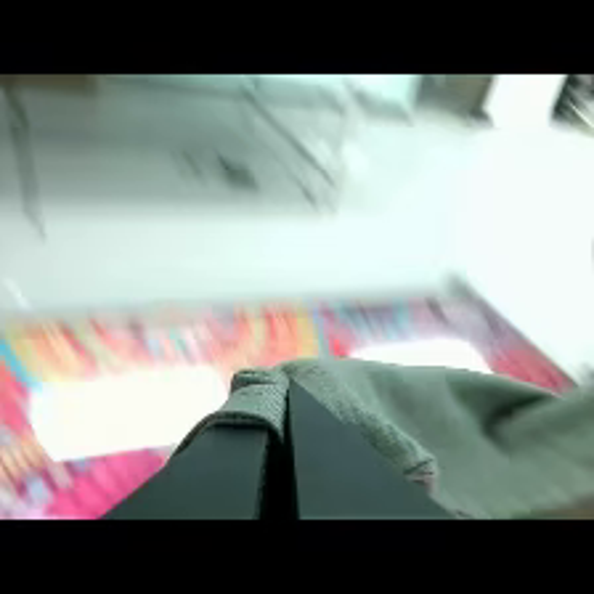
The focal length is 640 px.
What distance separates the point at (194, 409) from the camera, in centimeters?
90.7 centimeters.
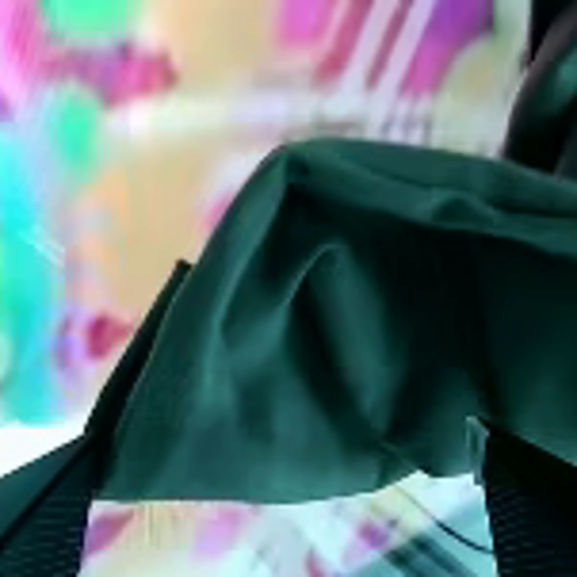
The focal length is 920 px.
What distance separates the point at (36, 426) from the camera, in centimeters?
22.2 centimeters.
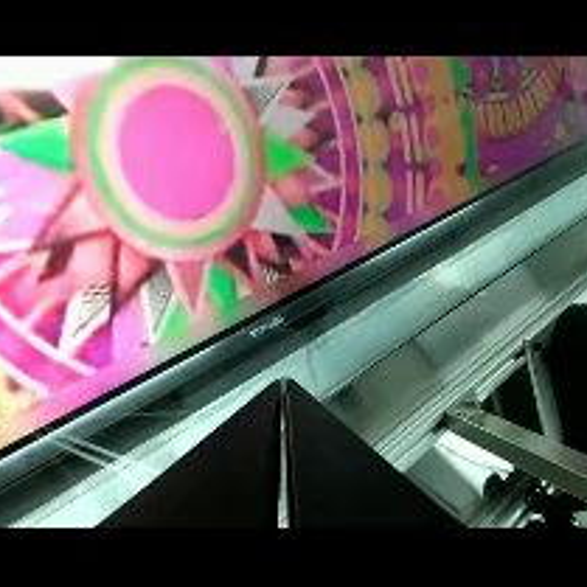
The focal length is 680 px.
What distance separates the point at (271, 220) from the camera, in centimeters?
42.4 centimeters.
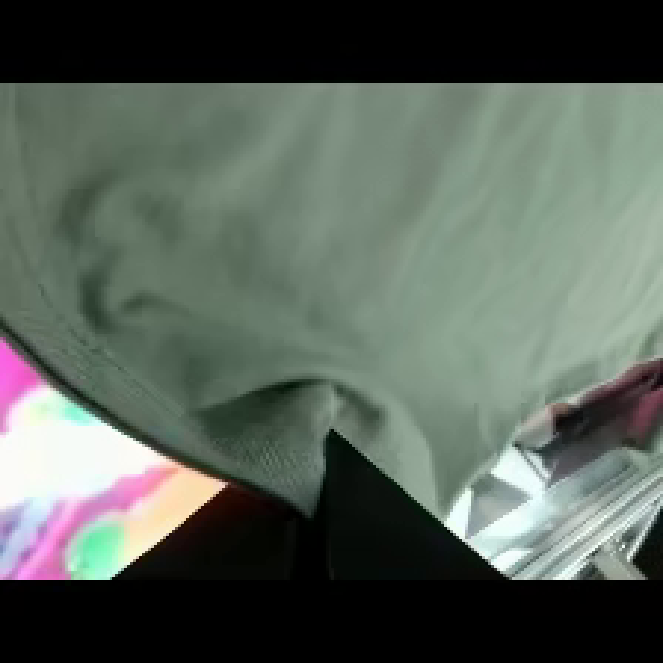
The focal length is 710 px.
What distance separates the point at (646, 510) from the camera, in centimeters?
64.2 centimeters.
